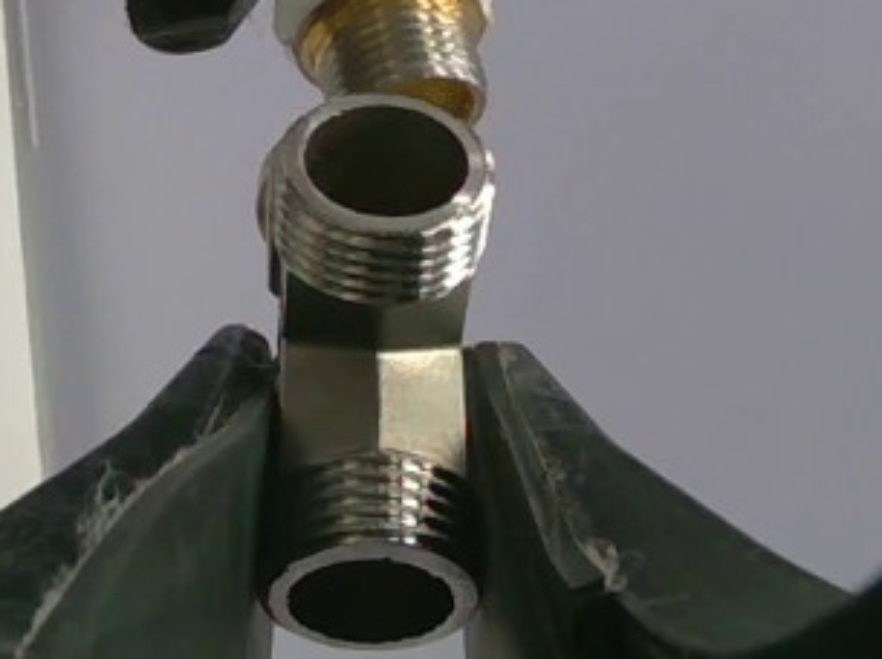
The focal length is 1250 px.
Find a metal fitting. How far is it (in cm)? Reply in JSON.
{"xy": [380, 171], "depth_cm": 12.7}
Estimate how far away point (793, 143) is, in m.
0.733
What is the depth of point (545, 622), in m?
0.074
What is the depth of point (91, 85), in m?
0.960
